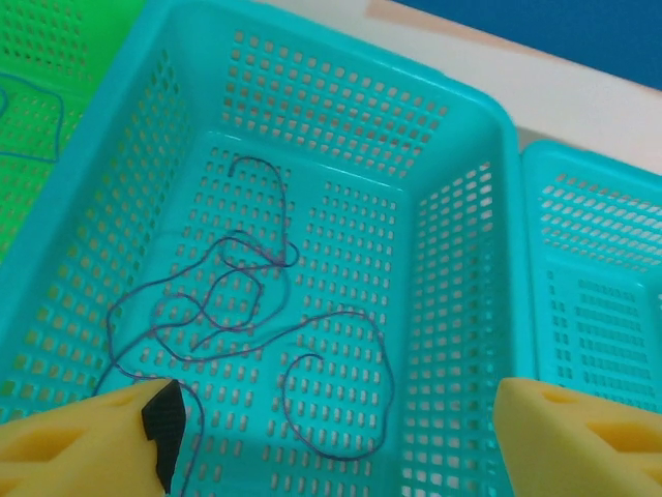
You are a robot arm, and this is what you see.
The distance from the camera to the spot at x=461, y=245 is 294 millimeters.
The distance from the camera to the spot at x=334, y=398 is 286 millimeters.
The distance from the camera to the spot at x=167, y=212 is 294 millimeters.
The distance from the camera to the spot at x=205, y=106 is 316 millimeters.
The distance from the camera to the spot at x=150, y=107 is 244 millimeters.
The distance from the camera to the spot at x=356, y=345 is 305 millimeters.
